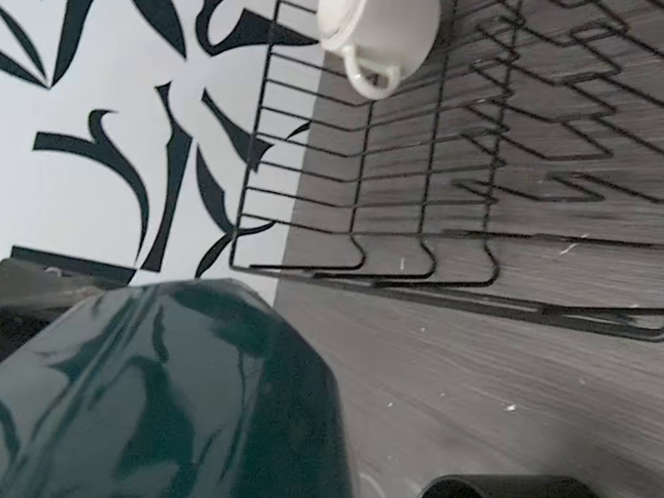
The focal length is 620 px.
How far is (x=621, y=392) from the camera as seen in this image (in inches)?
14.48

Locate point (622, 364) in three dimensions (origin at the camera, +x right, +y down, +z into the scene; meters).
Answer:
(0.179, 0.067, 0.370)

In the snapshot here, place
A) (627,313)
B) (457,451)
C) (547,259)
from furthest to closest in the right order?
1. (457,451)
2. (547,259)
3. (627,313)

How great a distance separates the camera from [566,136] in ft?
1.428

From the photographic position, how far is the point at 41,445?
77 millimetres

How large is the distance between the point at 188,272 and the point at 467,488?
500 mm

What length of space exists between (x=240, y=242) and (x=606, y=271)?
1.668ft

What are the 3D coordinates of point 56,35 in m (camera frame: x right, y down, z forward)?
(-0.289, -0.210, 0.687)

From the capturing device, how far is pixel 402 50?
53.8 cm

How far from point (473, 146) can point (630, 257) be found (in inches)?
6.99

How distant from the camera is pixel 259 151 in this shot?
0.807 metres

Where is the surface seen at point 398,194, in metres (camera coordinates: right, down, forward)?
(0.066, -0.049, 0.606)

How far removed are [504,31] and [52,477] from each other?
0.508 metres

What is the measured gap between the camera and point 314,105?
82.5 cm

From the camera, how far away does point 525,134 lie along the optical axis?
46.9 centimetres

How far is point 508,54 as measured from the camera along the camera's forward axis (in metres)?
0.494

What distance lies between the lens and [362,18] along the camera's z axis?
0.513 metres

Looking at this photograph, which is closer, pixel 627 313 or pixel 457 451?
pixel 627 313

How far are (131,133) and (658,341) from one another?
0.592m

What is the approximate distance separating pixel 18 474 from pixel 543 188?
1.387 ft

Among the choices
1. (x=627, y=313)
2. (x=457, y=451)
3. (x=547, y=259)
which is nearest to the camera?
(x=627, y=313)

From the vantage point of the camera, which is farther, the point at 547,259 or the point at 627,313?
the point at 547,259
